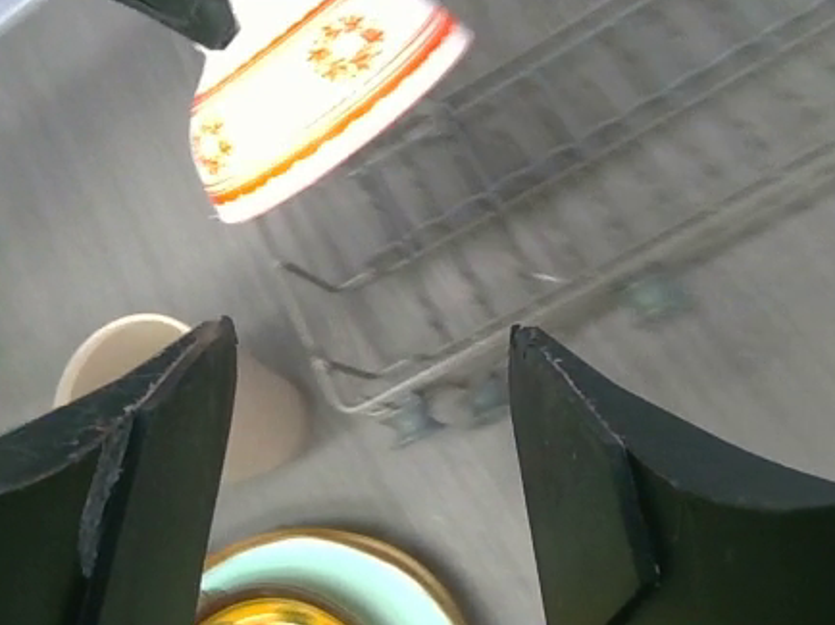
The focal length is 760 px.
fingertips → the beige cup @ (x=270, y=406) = 27.4 centimetres
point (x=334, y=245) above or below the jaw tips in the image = above
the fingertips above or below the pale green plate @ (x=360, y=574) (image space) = above
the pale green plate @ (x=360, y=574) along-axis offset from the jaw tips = 3.8 centimetres
